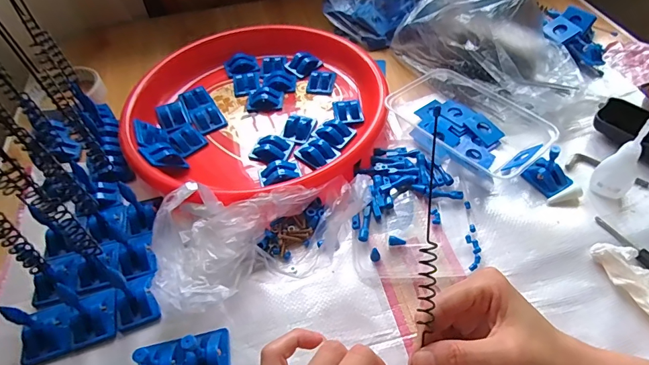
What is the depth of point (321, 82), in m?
0.52
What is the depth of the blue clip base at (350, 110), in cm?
48.7
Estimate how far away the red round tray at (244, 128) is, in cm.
47.7
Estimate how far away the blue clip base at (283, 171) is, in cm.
43.0
